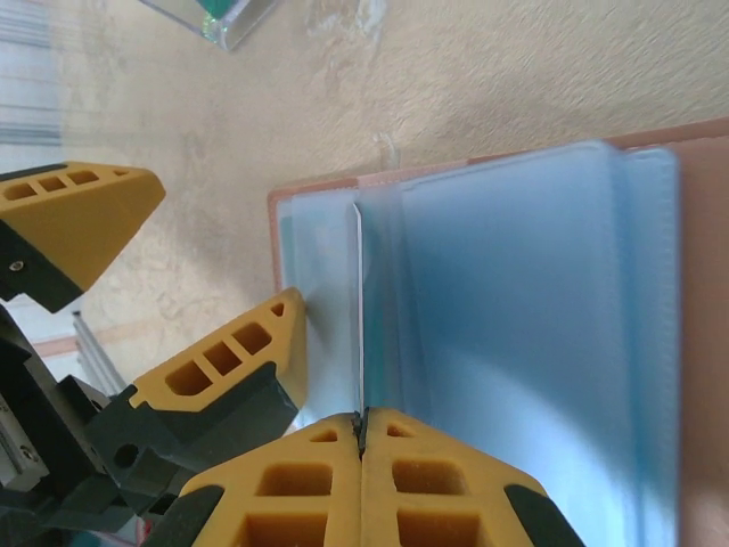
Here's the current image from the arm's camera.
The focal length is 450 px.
Could you estimate how far the point at (x=465, y=447) is from the camera?
(A) 14.6 centimeters
(B) 7.5 centimeters
B
what's the real distance the point at (x=198, y=132) to the point at (x=271, y=250)
(A) 6.1 centimeters
(B) 8.9 centimeters
(C) 4.1 centimeters
B
If I'm looking through this camera, how far away is the point at (x=198, y=132)?
(A) 24.0 centimeters
(B) 44.7 centimeters
A
Determine whether the point at (x=193, y=463) is positioned farther from the camera than the point at (x=578, y=352).
(A) Yes
(B) No
A
What's the depth to the point at (x=271, y=250)?
(A) 13.7 centimeters
(B) 20.1 centimeters
B
How far from the camera would you say the point at (x=632, y=264) is?
(A) 13.1 centimeters
(B) 5.3 centimeters
(C) 8.4 centimeters
C
